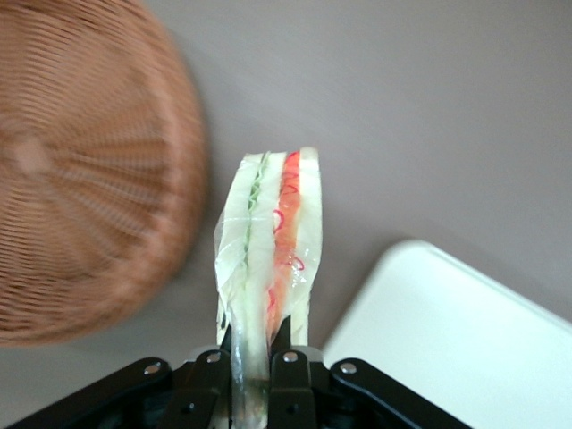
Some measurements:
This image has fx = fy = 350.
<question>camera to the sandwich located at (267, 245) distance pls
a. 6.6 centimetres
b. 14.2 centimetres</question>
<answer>b</answer>
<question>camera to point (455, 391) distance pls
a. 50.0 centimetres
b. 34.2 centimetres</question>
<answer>b</answer>
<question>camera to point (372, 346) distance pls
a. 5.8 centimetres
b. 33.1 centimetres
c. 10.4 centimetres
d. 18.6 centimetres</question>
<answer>b</answer>
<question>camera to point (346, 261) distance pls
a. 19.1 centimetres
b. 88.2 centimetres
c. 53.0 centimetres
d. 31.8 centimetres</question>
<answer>d</answer>
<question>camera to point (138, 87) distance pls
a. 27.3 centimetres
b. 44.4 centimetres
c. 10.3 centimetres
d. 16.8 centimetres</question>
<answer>a</answer>
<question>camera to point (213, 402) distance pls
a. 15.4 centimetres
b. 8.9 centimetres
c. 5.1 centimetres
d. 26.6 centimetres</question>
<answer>b</answer>
